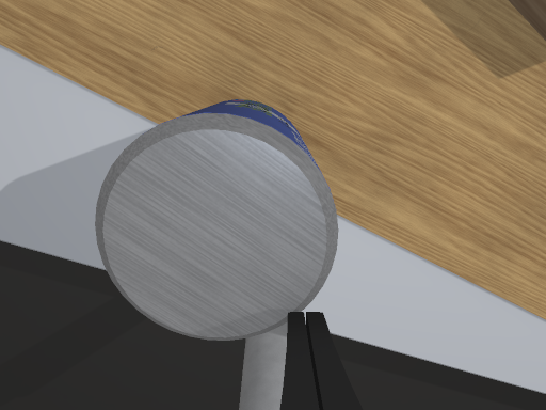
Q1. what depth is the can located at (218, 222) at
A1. around 0.114 m

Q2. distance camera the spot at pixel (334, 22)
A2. around 0.199 m

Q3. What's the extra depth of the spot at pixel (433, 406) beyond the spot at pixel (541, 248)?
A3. around 1.188 m

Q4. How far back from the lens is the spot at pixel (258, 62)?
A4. around 0.204 m

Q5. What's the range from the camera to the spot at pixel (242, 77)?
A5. around 0.206 m

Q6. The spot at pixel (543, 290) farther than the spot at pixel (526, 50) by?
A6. around 0.042 m

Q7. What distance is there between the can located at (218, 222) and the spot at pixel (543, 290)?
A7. around 0.232 m

